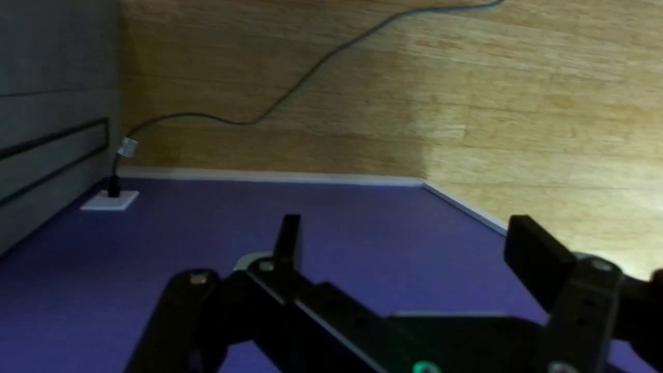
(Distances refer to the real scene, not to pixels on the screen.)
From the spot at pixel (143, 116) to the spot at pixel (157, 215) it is 17in.
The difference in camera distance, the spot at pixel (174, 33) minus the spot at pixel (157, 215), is 10in.
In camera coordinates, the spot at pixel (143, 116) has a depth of 42in.
